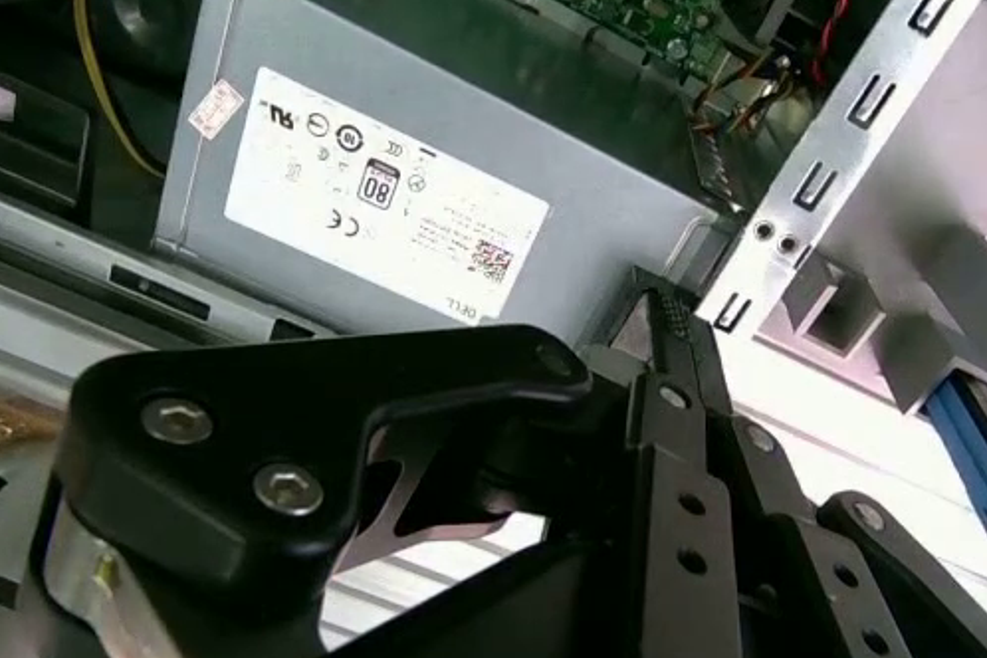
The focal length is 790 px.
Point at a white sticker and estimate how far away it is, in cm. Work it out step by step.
Pixel: (329, 181)
Edge pixels: (243, 141), (518, 272)
Size in the image = sqrt((518 - 243)^2 + (272 - 141)^2) = 305 px
Real size: about 7.7 cm
Distance from the camera = focal length * real size / size in the image = 790 * 7.7 / 305 = 19.9 cm
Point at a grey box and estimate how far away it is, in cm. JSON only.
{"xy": [375, 26], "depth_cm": 18.8}
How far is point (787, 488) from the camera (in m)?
0.115
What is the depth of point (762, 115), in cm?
24.9
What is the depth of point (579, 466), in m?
0.117
